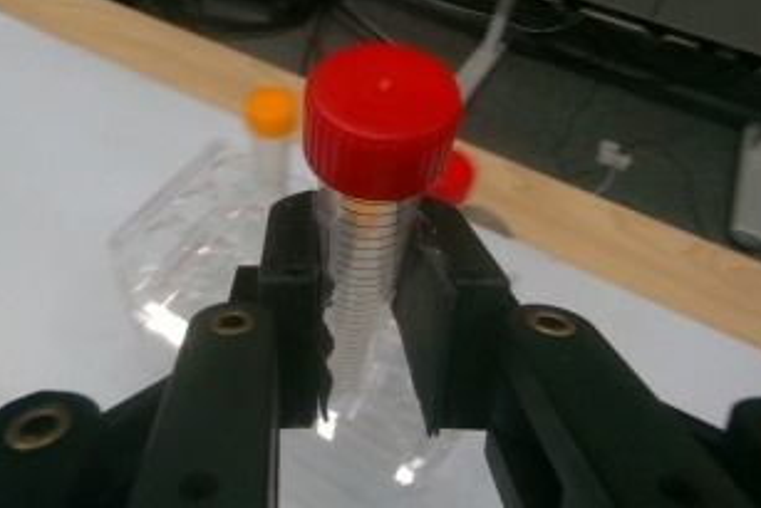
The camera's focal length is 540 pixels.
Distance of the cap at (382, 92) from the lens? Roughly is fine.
It's 6 centimeters away.
